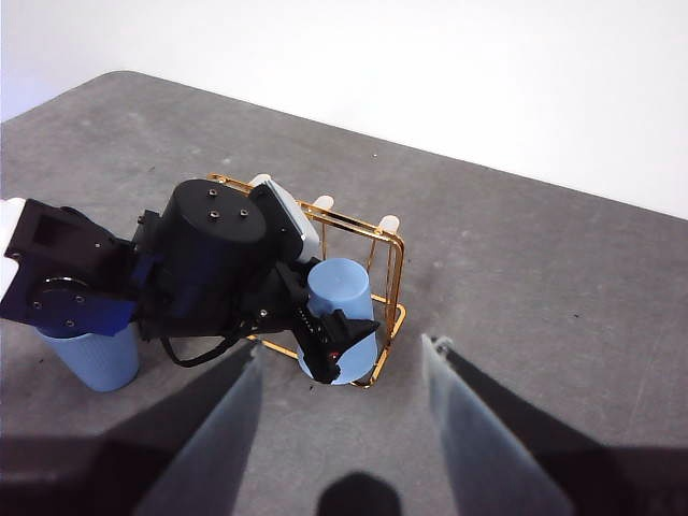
**Question:** How much farther off is the spot at pixel (528, 168) than the spot at pixel (131, 243)? Round it. Say it as you would aloud.
**Answer:** fifty-one centimetres

**Question:** Is the spot at pixel (627, 204) at a shallower depth than the spot at pixel (284, 338)? Answer yes or no.
**Answer:** no

**Question:** From where the camera is, is the spot at pixel (396, 197) the more distant one compared to the spot at pixel (200, 473)? Answer yes or no.
**Answer:** yes

**Question:** How far apart, point to point, are the spot at pixel (627, 204) and the spot at pixel (528, 168)? Round it. Say it as you would aloud.
**Answer:** sixteen centimetres

**Question:** what is distance of the spot at pixel (382, 55) to the camera
Round it. Say it as you would aloud.
**Answer:** eighty centimetres

**Question:** Distance between the spot at pixel (131, 243) and the spot at pixel (382, 55) please
Round it. Say it as you would aloud.
**Answer:** sixty-two centimetres

